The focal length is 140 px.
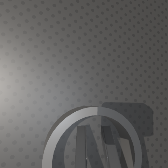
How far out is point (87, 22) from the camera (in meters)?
0.16

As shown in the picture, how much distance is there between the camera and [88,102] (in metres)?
0.15

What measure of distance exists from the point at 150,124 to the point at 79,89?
0.10 meters

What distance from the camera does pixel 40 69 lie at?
138 mm

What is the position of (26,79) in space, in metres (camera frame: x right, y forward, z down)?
(-0.056, 0.133, -0.004)

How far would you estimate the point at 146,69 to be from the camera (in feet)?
0.56

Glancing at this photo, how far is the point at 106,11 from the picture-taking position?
0.17 meters

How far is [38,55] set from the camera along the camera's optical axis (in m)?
0.14

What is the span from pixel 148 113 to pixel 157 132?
1.03 inches

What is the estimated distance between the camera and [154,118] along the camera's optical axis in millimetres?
167

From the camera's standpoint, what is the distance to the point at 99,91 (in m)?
0.15

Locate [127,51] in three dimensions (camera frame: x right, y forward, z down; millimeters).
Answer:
(54, 168, -41)

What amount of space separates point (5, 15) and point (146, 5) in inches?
6.80

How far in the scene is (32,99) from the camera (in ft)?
0.44

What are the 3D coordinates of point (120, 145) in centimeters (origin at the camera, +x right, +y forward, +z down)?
(4.0, 15.1, 6.8)
